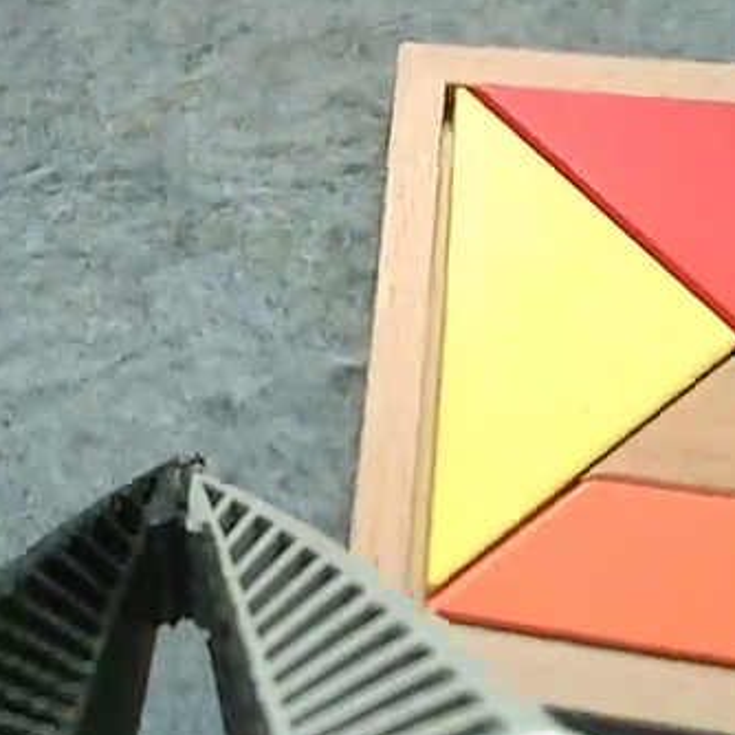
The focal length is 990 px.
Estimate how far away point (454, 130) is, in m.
0.186
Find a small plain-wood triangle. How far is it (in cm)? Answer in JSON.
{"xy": [729, 436], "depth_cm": 15.7}
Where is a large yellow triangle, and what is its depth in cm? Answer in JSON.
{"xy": [573, 337], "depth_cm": 16.6}
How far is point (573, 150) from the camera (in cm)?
18.0
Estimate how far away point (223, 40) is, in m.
0.210
